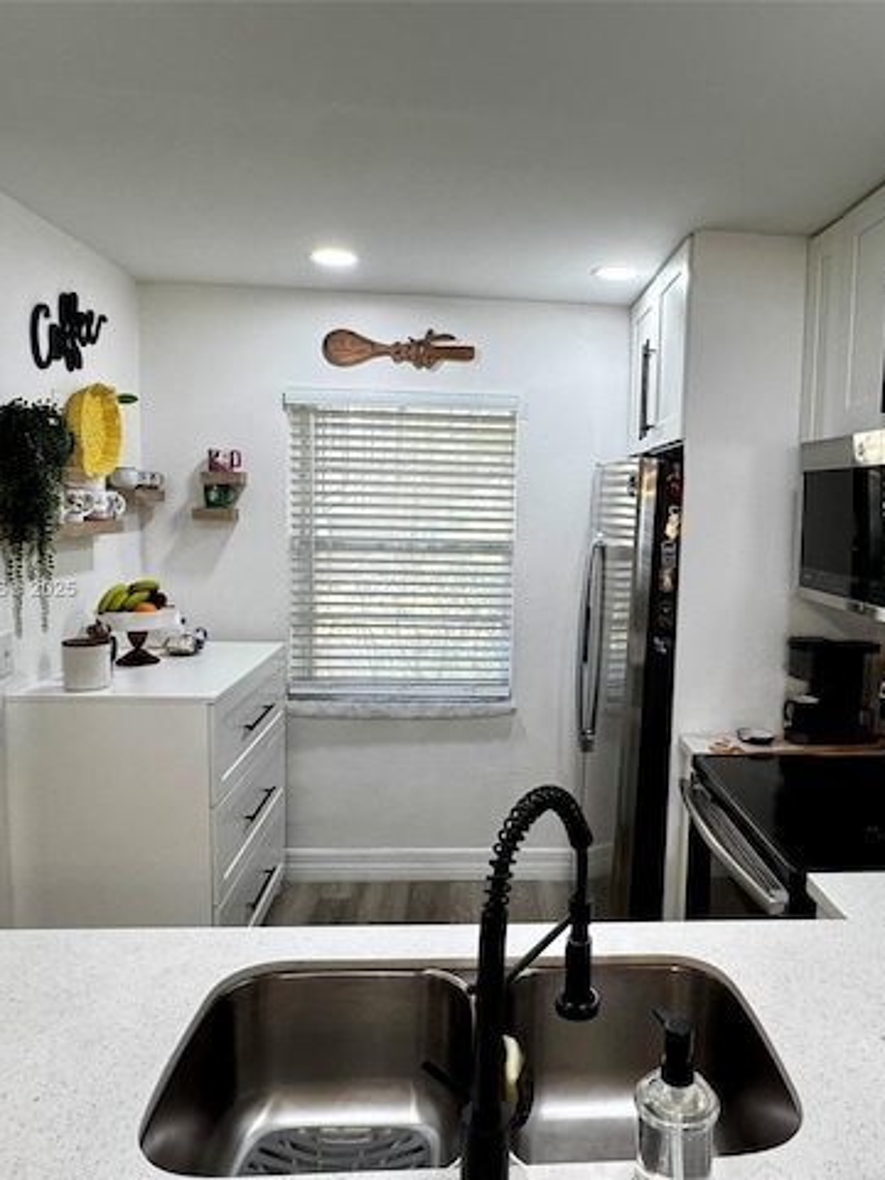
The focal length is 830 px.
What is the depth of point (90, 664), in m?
2.344
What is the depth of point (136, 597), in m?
2.867
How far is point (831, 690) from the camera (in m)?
2.391
